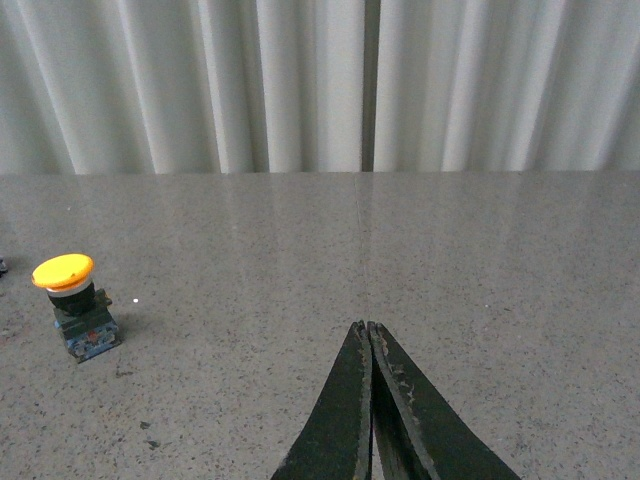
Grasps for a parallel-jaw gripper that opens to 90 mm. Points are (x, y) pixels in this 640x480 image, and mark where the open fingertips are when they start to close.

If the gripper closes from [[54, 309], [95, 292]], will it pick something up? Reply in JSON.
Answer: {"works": false, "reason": "too_narrow"}

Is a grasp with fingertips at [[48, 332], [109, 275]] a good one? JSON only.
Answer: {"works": true}

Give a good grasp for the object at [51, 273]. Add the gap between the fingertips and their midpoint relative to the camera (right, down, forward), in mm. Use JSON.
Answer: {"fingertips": [[23, 322], [120, 282]], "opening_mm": 68, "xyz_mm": [-183, 42, 295]}

